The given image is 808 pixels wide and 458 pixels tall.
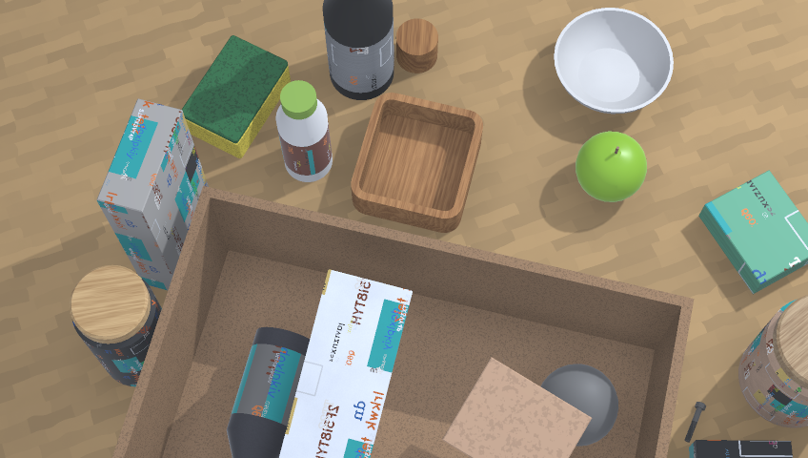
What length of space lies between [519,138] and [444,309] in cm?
18.1

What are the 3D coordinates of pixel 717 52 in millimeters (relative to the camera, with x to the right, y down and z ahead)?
(298, -167, 1226)

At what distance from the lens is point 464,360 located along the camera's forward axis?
1.110 metres

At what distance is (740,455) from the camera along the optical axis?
3.451ft

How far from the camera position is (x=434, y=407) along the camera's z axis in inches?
43.06

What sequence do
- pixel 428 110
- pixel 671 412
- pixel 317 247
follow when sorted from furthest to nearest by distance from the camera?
pixel 428 110 → pixel 317 247 → pixel 671 412

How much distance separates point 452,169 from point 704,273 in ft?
0.798

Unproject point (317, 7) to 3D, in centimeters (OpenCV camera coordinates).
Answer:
(-8.3, -21.4, 124.5)

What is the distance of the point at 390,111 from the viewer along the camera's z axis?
119.1cm

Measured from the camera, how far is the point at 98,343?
99.6cm

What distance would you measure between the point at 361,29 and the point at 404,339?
0.879ft

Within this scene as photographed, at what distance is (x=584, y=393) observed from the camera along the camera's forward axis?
1030mm

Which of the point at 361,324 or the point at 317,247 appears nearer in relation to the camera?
the point at 361,324

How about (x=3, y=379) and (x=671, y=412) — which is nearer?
(x=671, y=412)

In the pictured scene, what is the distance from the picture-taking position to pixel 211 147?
1189 millimetres

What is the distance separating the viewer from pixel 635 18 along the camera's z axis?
120.5cm

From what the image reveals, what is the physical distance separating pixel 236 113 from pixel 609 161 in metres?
0.333
